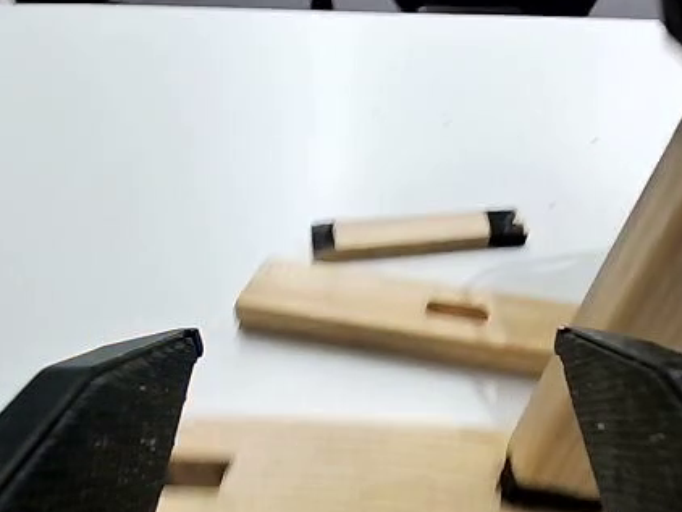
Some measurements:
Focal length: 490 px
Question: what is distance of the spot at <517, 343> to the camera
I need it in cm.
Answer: 22.0

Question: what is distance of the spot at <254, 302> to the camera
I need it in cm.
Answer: 24.1

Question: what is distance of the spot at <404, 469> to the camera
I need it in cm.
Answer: 17.5

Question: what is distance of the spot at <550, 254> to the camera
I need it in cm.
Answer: 29.6

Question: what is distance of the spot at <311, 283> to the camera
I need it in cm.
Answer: 25.1

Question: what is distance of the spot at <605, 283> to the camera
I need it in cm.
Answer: 13.2

